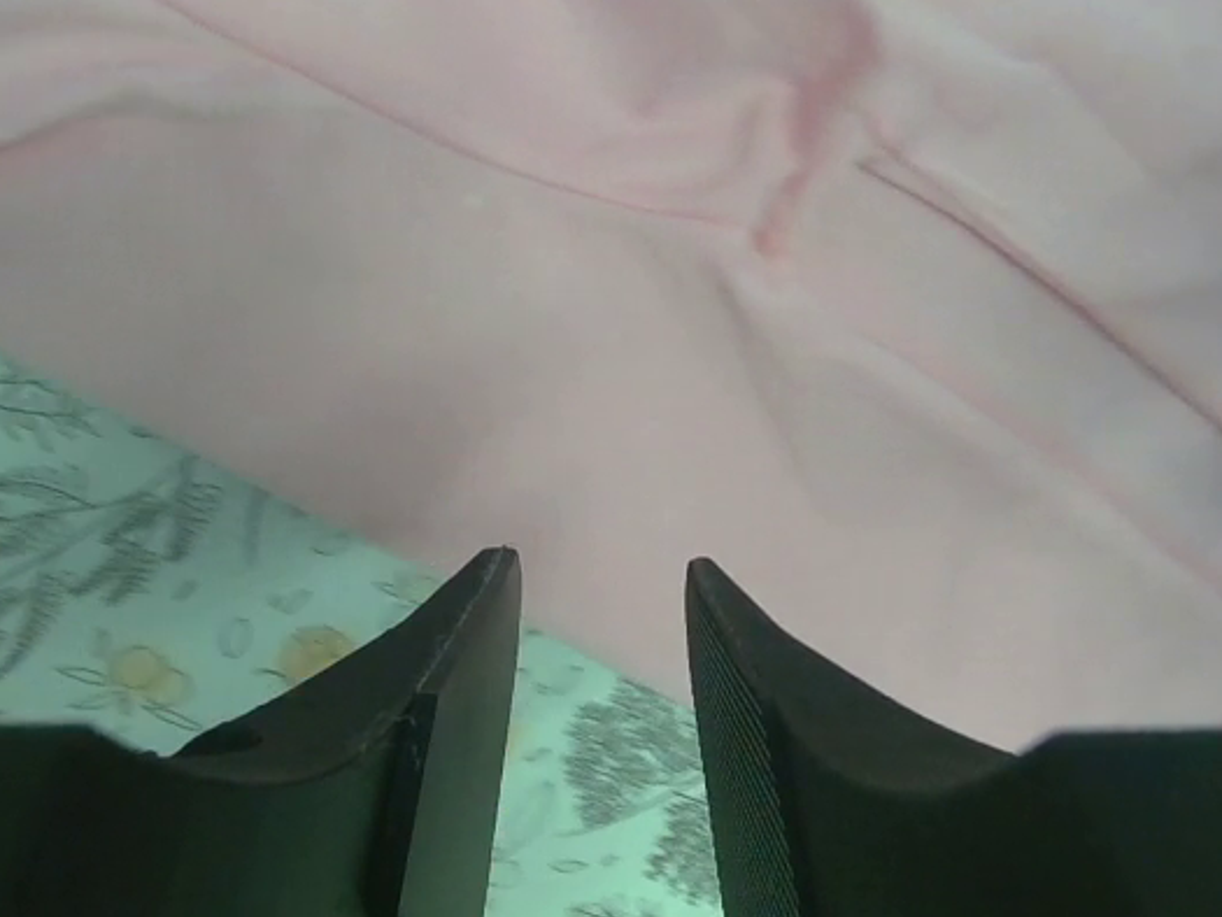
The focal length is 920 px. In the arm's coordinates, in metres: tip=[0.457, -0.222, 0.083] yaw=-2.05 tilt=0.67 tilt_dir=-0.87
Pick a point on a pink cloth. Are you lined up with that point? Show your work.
Pink cloth: pixel (887, 254)
Going straight down, the gripper lands at: (520, 474)
Error right in the picture ≈ 0.086 m
Error up in the picture ≈ 0.048 m
Picture right, in the arm's axes = (cos(yaw), sin(yaw)) = (cos(-2.05), sin(-2.05)) = (-0.461, -0.887)
Picture up, in the arm's axes = (-sin(yaw), cos(yaw)) = (0.887, -0.461)
Move = error right · picture right + error up · picture up = 0.086 · (-0.461, -0.887) + 0.048 · (0.887, -0.461) = (0.003, -0.098) m
Goal = tip + move = (0.457, -0.222) + (0.003, -0.098) = (0.460, -0.320) m
Length of the move = √(0.003² + (-0.098)²) = 0.098 m
Lined up (within 0.02 m)? 0.098 ≥ 0.02, so no
